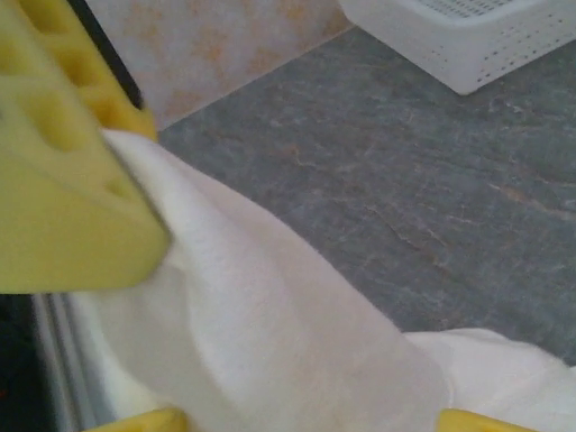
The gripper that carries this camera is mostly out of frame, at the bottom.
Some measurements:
gap between jaw tips and the basket at pixel (485, 28)?
(A) 198 millimetres
(B) 424 millimetres
(C) 290 millimetres
(D) 621 millimetres
Answer: B
